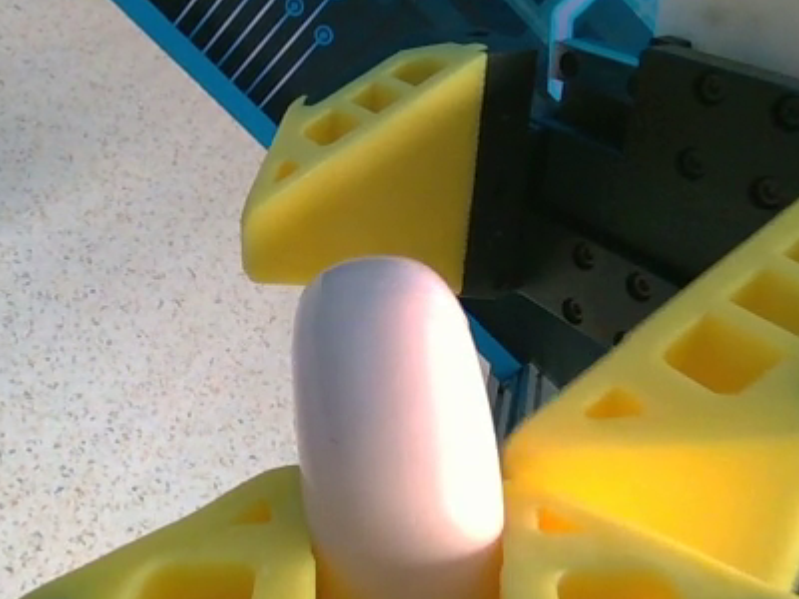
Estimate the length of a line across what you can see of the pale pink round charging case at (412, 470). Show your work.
Actual span ≈ 1.9 cm
Edges: (301, 484), (498, 460)
Span in pixels = √((498 − 301)² + (484 − 460)²) = 198 px
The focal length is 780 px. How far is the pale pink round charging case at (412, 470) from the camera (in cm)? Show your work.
Distance = focal length × actual span / span in pixels = 780 × 1.9 / 198 = 7.5 cm
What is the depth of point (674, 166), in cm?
15.5
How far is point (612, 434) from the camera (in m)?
0.086
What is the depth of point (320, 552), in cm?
7.2
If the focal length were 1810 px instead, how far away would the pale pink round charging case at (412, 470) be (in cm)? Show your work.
Distance = focal length × actual span / span in pixels = 1810 × 1.9 / 198 = 17.4 cm
